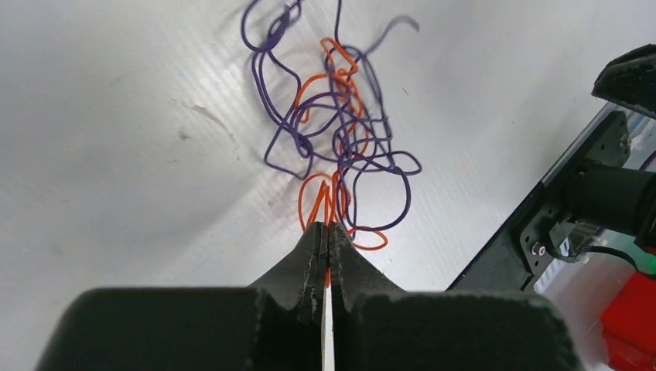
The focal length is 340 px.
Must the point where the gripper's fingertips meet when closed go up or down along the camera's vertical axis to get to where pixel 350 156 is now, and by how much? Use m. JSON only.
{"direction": "up", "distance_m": 0.039}

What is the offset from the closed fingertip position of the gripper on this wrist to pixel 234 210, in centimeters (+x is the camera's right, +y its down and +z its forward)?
(-5.3, -0.7, 3.5)

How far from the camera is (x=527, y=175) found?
1.016 ft

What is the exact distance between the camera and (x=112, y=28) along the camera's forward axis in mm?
141

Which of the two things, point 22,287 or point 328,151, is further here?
point 328,151

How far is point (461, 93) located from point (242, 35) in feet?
0.529

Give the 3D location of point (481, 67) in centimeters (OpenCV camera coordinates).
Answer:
(11.2, -9.1, 25.0)

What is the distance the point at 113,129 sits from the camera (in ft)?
0.489

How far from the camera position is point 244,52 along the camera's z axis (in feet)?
0.553

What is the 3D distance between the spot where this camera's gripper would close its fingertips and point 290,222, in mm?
59

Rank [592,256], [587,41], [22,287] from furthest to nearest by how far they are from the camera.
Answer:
1. [592,256]
2. [587,41]
3. [22,287]

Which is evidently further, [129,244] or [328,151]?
[328,151]

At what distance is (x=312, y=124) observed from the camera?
19.5 centimetres

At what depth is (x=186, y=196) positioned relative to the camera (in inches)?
6.73

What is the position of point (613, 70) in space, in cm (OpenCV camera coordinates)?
(11.7, -4.9, 13.8)

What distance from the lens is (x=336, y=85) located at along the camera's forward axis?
0.645 ft

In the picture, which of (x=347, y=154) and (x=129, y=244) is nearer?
(x=129, y=244)

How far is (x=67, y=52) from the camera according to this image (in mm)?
136

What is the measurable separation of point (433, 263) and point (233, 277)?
6.43 inches

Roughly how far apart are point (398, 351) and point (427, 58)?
0.744 ft

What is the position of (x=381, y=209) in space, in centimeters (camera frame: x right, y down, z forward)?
(3.4, 1.4, 23.5)

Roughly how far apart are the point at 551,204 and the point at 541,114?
0.094 meters

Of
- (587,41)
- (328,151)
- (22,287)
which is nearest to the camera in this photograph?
(22,287)

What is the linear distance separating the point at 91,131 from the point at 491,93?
0.262m

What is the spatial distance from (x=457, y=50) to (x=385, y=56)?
6.3 centimetres

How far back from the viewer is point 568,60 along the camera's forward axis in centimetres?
30.1

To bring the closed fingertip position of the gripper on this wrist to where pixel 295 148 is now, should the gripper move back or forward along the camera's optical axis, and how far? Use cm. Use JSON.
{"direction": "forward", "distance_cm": 4.4}
